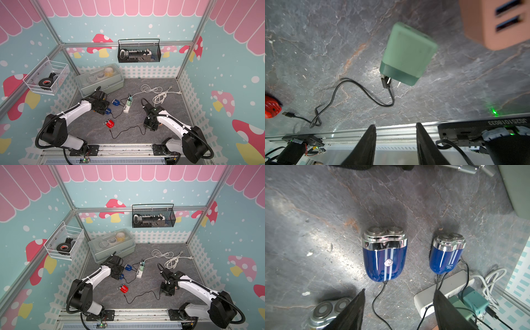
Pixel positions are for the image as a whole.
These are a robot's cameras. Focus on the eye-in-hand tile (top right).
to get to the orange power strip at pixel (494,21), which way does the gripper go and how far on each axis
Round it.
6 cm to the right, 9 cm up, 0 cm forward.
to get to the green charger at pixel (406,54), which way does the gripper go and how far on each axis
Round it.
1 cm to the right, 7 cm up, 2 cm forward.
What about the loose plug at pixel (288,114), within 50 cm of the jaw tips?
Yes.
